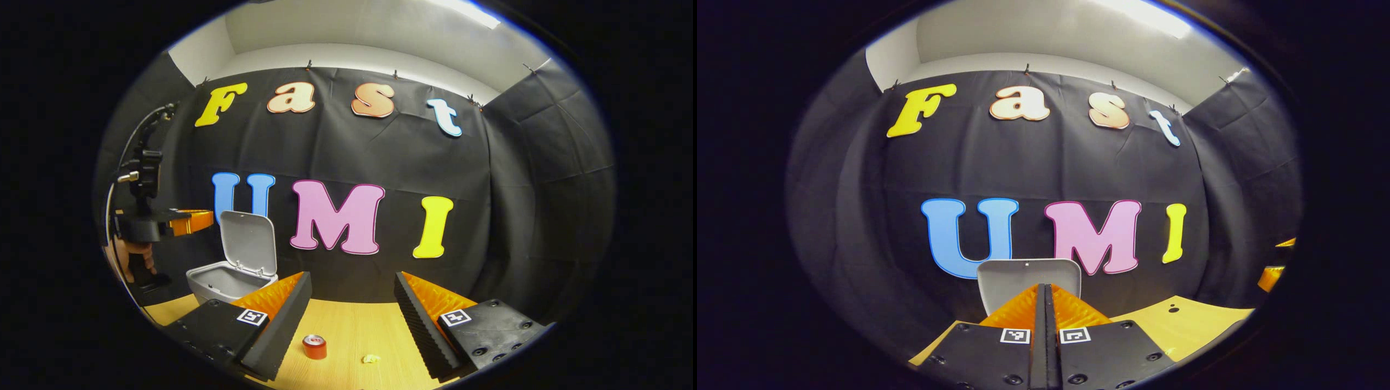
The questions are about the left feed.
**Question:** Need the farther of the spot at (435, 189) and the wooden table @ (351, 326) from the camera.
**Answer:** The spot at (435, 189)

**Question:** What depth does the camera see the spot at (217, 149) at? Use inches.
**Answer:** 24.4 in

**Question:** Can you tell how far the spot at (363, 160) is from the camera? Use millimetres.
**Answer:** 733 mm

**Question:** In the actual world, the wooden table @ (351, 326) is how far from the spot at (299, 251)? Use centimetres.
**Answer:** 42.3 cm

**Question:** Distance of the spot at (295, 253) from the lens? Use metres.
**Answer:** 0.672 m

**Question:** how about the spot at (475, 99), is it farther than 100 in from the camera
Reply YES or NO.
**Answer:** NO

